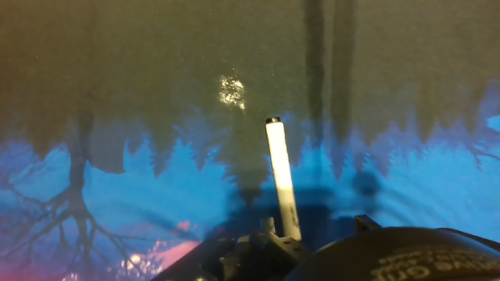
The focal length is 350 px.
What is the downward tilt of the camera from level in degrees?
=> 89
